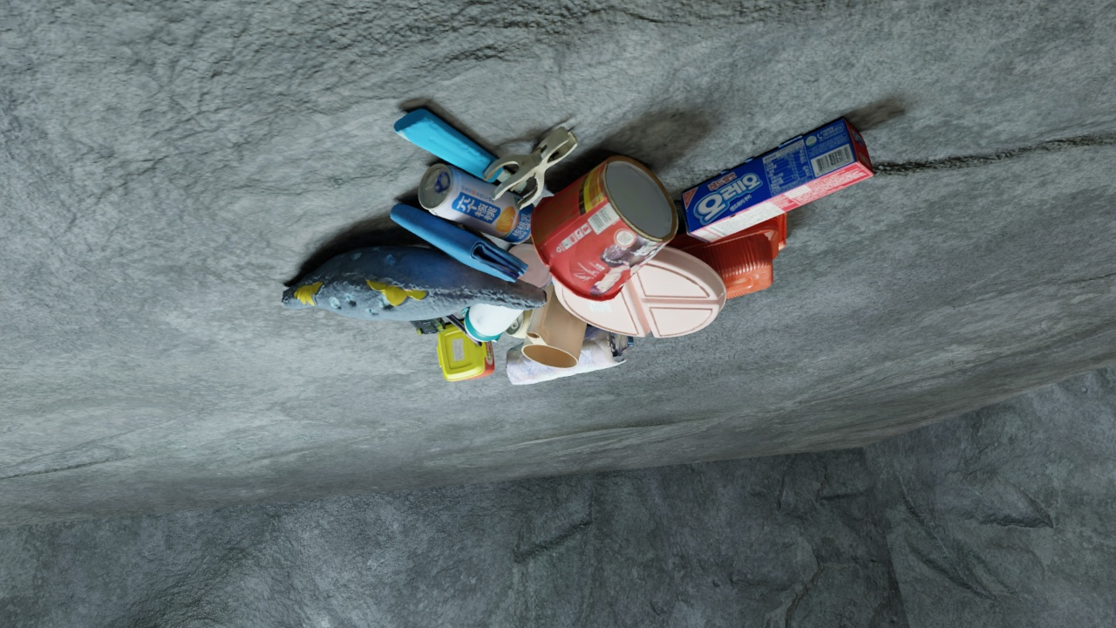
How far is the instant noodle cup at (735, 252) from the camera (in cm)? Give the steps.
Opposite edges: (669, 244), (787, 222)
True span across the view ≈ 16.1 cm
Span in pixels = sqrt((787 - 669)^2 + (244 - 222)^2) = 120 px
Focal length ≈ 800 px
Depth = focal length * true span / span in pixels = 800 * 16.1 / 120 = 107.3 cm
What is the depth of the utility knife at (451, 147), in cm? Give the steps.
Opposite edges: (403, 116), (485, 171)
True span across the view ≈ 9.9 cm
Span in pixels = sqrt((485 - 403)^2 + (171 - 116)^2) = 99 px
Depth = focal length * true span / span in pixels = 800 * 9.9 / 99 = 80.0 cm
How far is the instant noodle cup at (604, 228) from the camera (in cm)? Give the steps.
Opposite edges: (553, 276), (655, 175)
True span across the view ≈ 15.6 cm
Span in pixels = sqrt((655 - 553)^2 + (276 - 175)^2) = 144 px
Depth = focal length * true span / span in pixels = 800 * 15.6 / 144 = 86.7 cm
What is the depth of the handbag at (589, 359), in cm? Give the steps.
Opposite edges: (506, 365), (632, 345)
True span across the view ≈ 21.4 cm
Span in pixels = sqrt((632 - 506)^2 + (365 - 345)^2) = 128 px
Depth = focal length * true span / span in pixels = 800 * 21.4 / 128 = 133.8 cm
